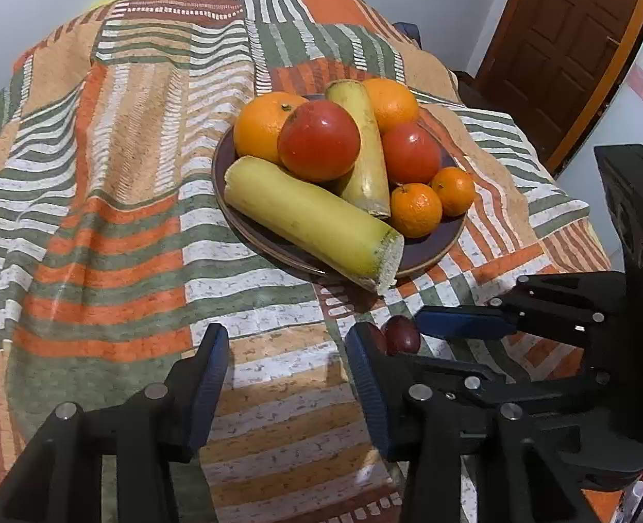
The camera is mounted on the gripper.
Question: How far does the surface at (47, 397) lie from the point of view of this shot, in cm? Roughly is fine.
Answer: 10 centimetres

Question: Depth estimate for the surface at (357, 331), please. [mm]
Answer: 114 millimetres

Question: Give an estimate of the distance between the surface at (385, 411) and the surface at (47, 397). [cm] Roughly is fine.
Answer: 15 centimetres

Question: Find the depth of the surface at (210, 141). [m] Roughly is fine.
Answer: 0.22 metres

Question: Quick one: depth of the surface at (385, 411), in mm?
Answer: 76 millimetres

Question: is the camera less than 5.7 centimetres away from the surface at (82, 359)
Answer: no

